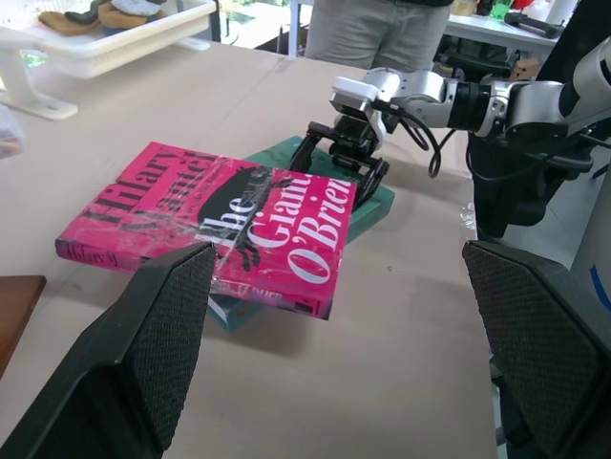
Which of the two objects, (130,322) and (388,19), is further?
(388,19)

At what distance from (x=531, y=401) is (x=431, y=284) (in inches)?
12.35

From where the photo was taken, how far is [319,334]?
0.321 meters

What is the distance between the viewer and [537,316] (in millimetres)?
72

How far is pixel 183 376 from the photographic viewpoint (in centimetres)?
7.9

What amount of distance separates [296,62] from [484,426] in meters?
0.730

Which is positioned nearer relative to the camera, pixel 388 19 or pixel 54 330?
pixel 54 330

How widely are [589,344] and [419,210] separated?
41.5 centimetres

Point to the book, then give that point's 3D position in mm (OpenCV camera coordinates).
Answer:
[210,220], at (-77, -9, 306)

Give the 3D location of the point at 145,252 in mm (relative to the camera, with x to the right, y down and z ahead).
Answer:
(-118, 16, 277)

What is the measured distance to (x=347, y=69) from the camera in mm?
796

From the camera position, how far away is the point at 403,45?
986mm

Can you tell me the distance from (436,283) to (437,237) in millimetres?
71

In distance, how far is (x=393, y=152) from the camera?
1.807ft

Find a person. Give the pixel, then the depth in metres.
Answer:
[383,29], 0.965 metres

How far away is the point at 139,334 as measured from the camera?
6.2 centimetres

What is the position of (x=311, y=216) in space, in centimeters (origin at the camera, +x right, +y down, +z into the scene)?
(0.5, -1.3, 31.7)

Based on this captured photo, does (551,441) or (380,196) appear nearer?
(551,441)

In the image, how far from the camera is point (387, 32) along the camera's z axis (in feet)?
3.202
